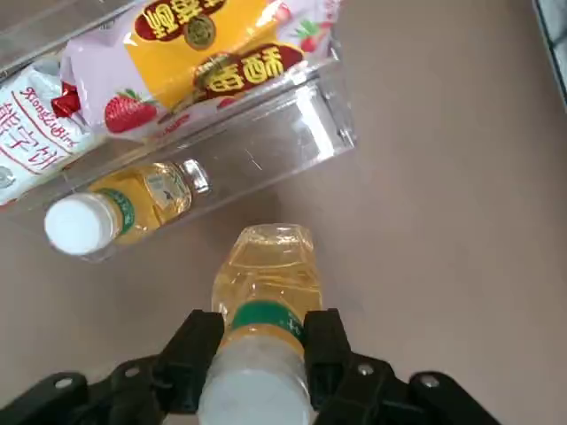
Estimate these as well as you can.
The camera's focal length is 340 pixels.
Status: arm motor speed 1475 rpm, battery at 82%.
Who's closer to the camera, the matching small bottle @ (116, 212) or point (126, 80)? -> point (126, 80)
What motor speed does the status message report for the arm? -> 1475 rpm
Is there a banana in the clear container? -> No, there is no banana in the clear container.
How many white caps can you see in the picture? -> Two
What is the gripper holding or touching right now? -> The gripper is holding a clear bottle of amber liquid with a white cap.
